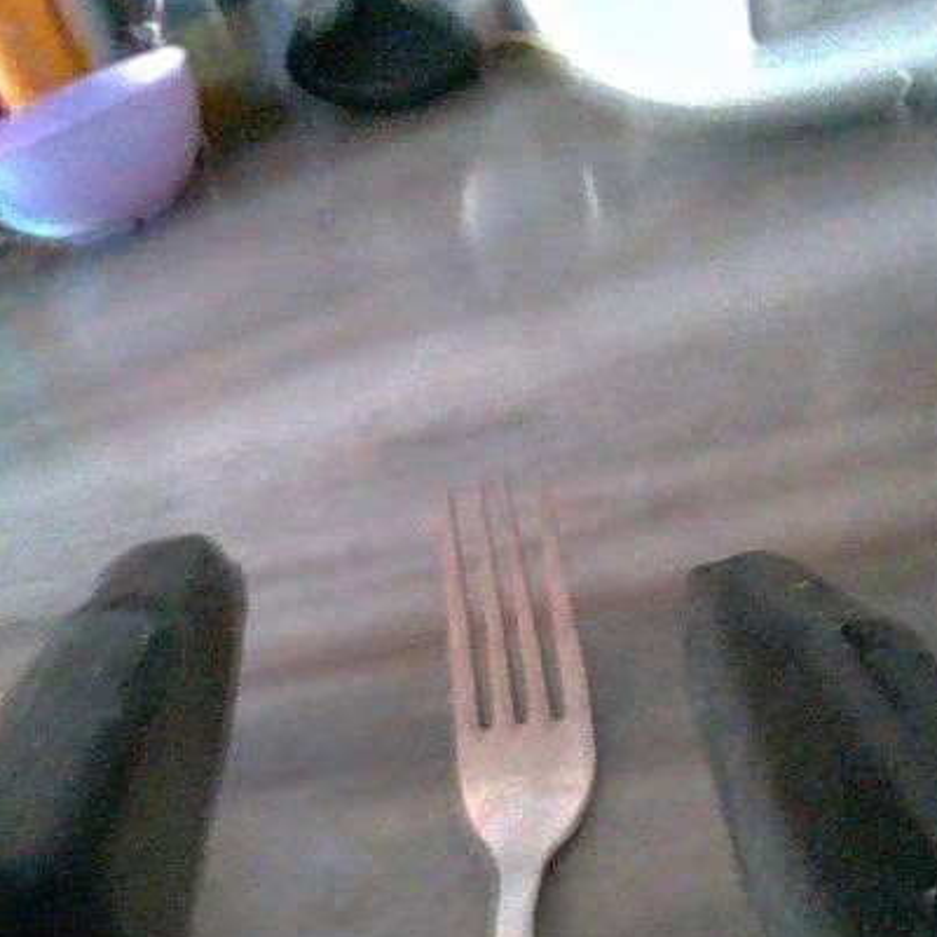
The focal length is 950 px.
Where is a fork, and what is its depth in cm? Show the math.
Position in the image: (528, 755)
Edges: (462, 804), (588, 794)
Span in the image = sqrt((588 - 462)^2 + (804 - 794)^2) = 126 px
True span ≈ 2.0 cm
Depth = focal length * true span / span in the image = 950 * 2.0 / 126 = 15.1 cm
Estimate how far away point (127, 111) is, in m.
0.439
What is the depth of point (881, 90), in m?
0.268
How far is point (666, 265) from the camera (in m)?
0.258
